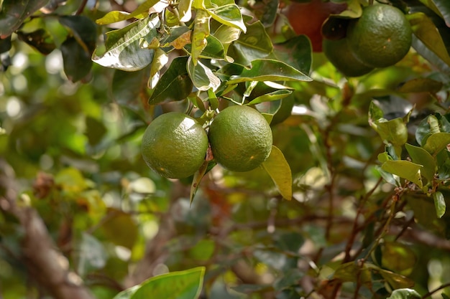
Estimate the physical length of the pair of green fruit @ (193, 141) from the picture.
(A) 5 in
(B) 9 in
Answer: A
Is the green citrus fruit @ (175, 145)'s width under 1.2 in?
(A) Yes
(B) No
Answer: B
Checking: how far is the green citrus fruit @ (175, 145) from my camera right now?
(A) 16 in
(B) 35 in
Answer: B
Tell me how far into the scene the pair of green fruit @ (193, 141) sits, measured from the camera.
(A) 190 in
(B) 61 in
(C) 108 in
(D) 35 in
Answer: D
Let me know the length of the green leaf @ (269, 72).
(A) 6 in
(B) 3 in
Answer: B
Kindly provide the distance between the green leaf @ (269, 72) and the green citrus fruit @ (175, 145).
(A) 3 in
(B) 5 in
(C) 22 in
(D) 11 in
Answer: B
